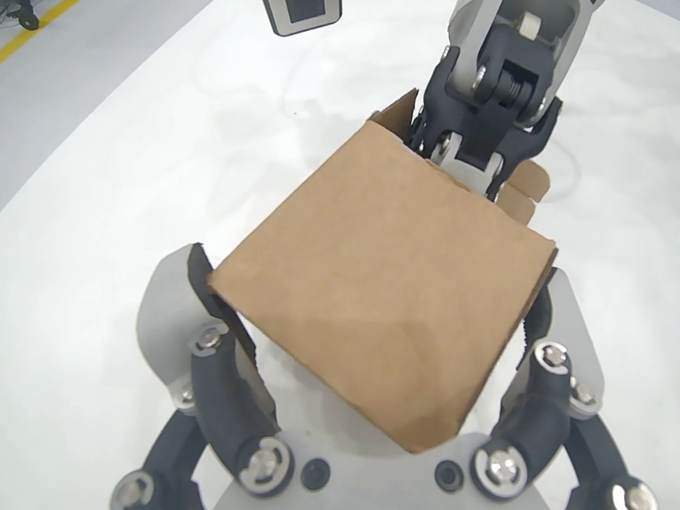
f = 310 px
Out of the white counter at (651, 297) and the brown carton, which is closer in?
the brown carton
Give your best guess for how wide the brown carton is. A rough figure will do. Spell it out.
three inches
